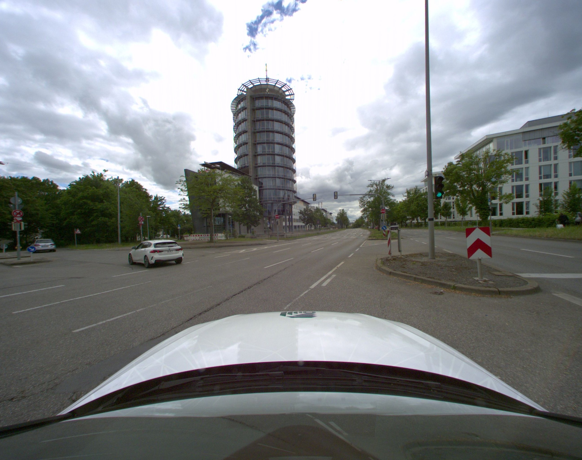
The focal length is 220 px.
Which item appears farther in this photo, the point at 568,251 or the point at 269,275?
the point at 568,251

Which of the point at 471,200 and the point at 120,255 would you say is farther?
the point at 471,200

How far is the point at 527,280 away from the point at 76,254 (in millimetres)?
31274

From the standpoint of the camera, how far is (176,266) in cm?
1172

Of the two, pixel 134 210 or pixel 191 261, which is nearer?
pixel 191 261

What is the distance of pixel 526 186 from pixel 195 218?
69.9m

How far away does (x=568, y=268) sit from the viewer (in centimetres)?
634

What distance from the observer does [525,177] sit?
45249 mm

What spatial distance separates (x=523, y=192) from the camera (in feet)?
163

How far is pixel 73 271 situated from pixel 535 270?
64.6 ft

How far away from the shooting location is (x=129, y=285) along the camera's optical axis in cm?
744

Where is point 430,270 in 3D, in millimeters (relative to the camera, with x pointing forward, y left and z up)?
(6510, -4046, -1245)

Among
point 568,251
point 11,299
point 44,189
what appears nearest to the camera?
point 11,299

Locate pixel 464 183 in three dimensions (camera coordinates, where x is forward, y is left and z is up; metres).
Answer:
(29.41, -22.91, 6.07)

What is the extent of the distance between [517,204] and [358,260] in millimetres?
63097

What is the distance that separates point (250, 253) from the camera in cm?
1660

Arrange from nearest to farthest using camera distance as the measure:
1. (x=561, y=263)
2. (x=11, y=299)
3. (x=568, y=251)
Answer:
1. (x=11, y=299)
2. (x=561, y=263)
3. (x=568, y=251)

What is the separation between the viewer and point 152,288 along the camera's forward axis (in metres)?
6.90

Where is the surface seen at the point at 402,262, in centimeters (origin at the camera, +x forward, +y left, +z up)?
(846, -417, -128)

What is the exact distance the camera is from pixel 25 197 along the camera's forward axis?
35.4 metres

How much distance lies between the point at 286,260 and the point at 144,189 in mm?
52430

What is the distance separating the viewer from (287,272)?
8073 mm

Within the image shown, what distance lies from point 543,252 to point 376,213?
24.4 meters
